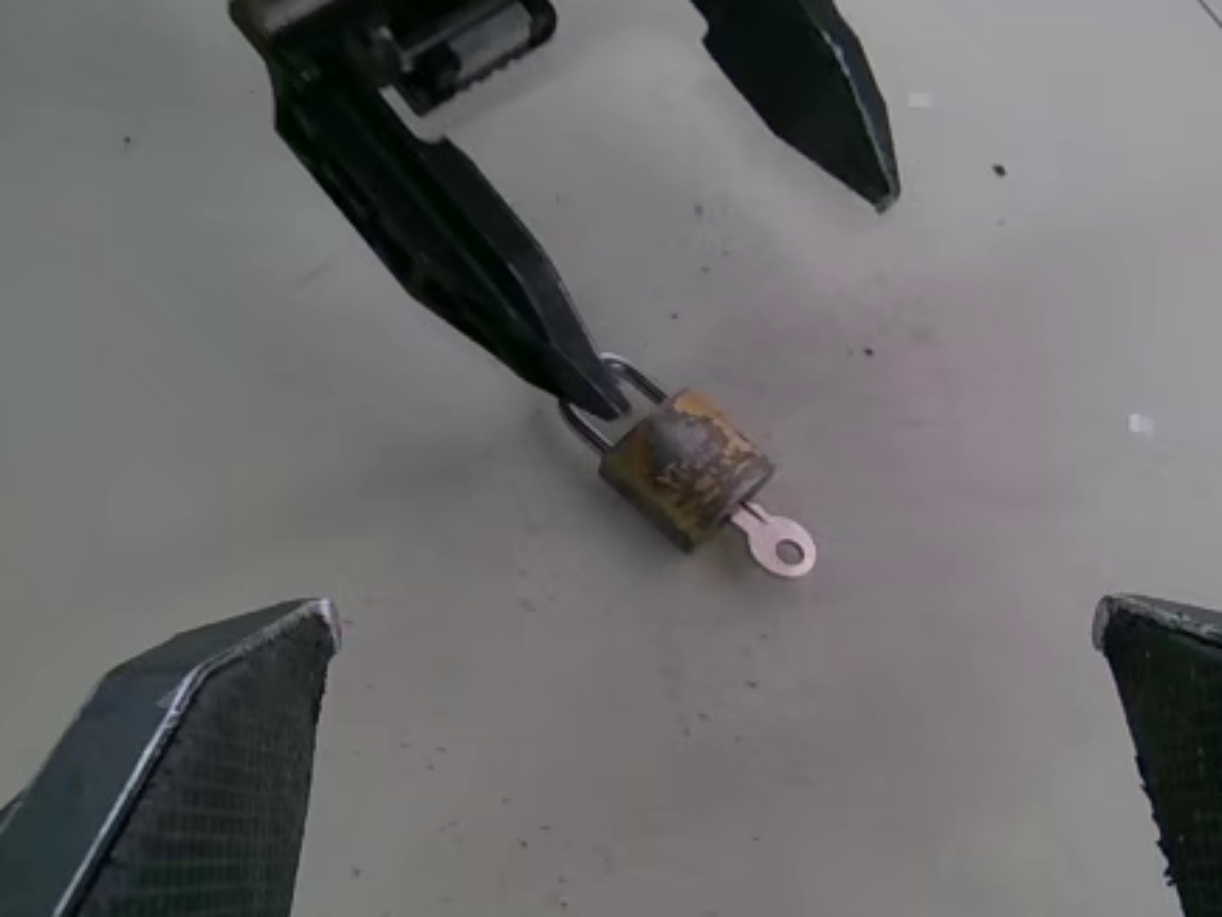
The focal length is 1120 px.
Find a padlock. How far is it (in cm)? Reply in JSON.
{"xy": [684, 466], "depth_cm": 20.7}
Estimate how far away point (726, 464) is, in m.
0.208
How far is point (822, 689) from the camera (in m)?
0.199
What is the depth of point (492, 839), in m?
0.176
